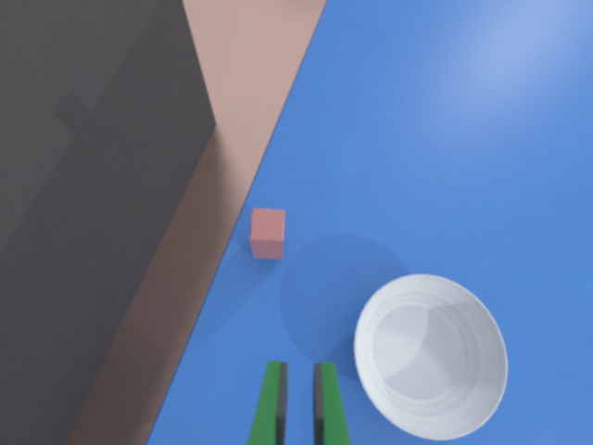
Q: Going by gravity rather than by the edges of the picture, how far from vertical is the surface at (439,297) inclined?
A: ~36°
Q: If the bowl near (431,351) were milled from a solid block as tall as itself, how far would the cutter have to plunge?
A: ~0.03 m
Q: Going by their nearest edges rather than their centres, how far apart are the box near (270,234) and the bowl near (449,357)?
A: ~0.08 m
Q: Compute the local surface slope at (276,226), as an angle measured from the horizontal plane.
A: ~0°
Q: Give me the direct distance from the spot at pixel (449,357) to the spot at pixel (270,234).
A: ~0.18 m
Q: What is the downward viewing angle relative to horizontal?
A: ~71°
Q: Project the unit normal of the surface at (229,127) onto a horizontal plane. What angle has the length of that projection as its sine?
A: ~0°
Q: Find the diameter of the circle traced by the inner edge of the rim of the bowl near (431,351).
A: ~0.11 m
